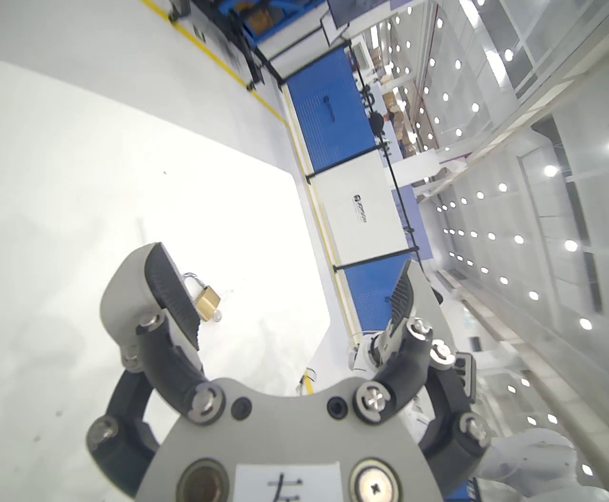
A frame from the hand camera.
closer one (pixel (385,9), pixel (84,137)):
Pixel (84,137)
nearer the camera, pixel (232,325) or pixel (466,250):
Pixel (232,325)
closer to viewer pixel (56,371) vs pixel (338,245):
Pixel (56,371)
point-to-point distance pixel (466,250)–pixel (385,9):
29 ft
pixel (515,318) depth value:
24 ft
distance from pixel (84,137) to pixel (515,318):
35 ft
